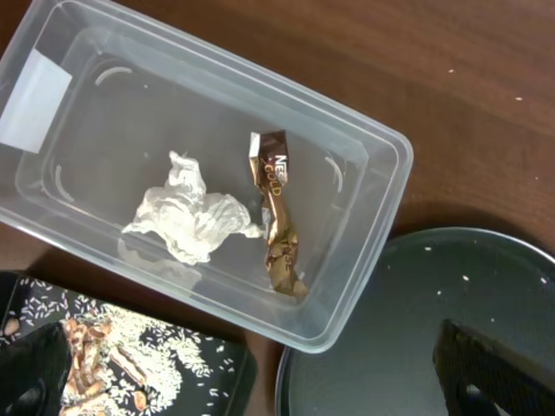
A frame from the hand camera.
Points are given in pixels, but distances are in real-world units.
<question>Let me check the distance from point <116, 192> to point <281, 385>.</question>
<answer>About 25.8 cm.</answer>
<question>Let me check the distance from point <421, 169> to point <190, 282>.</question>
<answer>About 26.5 cm.</answer>
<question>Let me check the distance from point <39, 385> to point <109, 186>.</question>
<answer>About 32.2 cm.</answer>
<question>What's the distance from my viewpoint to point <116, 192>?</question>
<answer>About 37.3 cm.</answer>
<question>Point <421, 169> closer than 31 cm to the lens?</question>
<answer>Nope.</answer>
